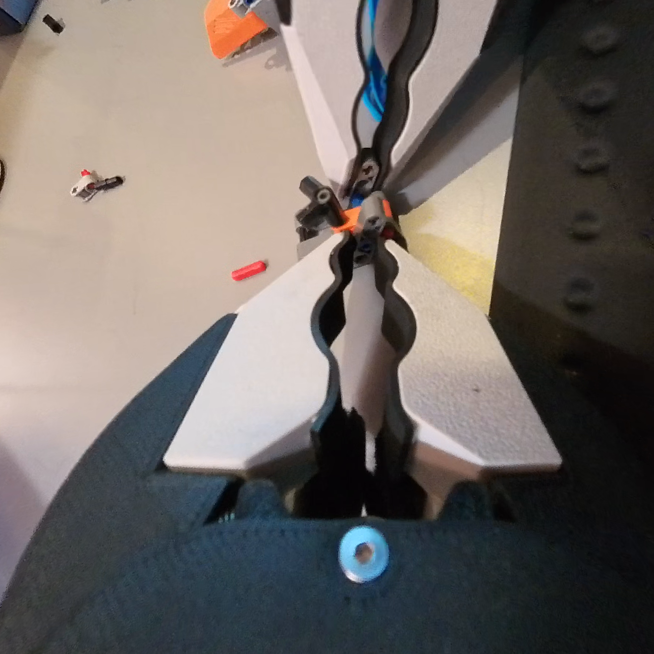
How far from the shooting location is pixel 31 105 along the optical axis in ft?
0.986

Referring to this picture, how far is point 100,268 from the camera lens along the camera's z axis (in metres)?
0.230

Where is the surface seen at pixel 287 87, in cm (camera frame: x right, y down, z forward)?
(-2.0, -12.4, 19.5)

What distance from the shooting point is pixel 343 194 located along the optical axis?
150 millimetres

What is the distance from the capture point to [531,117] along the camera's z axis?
12.4 cm

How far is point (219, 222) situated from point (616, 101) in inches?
6.67

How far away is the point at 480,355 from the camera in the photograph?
82mm

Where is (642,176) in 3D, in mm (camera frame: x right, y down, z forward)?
(91, -43, 102)

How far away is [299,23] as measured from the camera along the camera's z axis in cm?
10.1

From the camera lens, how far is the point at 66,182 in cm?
26.1

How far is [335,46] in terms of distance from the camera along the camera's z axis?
0.347 feet

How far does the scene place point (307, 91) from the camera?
117mm

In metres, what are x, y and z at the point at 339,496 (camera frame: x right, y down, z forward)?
(0.005, 0.058, 0.149)

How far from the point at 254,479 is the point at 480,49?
0.135 meters

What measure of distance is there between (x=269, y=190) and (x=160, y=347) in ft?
0.296

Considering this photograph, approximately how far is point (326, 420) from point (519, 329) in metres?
0.072
